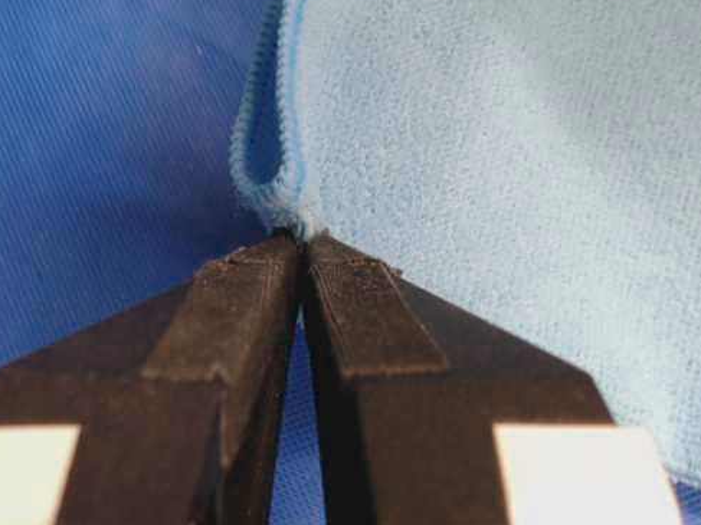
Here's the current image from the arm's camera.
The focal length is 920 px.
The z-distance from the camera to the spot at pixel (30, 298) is 184 mm.
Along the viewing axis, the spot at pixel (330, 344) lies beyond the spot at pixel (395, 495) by 34 mm.
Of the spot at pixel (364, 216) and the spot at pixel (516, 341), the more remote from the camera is the spot at pixel (364, 216).
